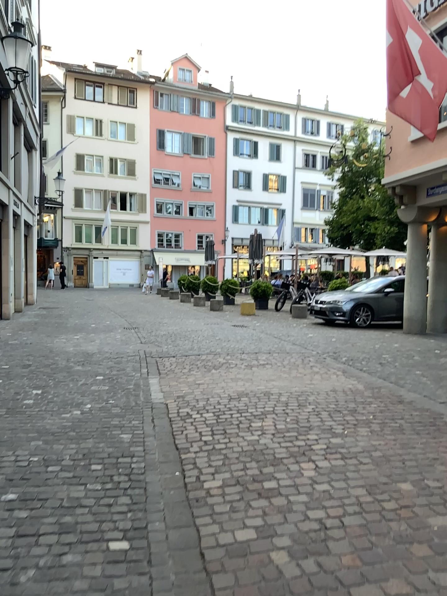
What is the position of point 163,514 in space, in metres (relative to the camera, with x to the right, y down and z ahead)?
(-0.33, 1.24, 2.74)

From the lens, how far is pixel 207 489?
3049 mm

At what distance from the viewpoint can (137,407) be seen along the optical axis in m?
4.83

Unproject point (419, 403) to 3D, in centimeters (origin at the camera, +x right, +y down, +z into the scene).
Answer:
(196, 111, 494)

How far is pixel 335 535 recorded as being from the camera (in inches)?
97.2

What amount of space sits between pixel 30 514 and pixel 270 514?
1.31 metres

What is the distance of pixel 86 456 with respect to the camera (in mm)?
3572

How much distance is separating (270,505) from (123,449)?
54.0 inches

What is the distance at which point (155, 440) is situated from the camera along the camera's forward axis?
395cm

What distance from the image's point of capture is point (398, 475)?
10.5 feet

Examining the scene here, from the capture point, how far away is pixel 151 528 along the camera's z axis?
259 centimetres

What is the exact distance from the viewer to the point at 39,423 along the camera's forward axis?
14.0ft

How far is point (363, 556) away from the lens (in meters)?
2.28

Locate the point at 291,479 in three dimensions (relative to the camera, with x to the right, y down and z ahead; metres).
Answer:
(0.43, 1.19, 3.14)
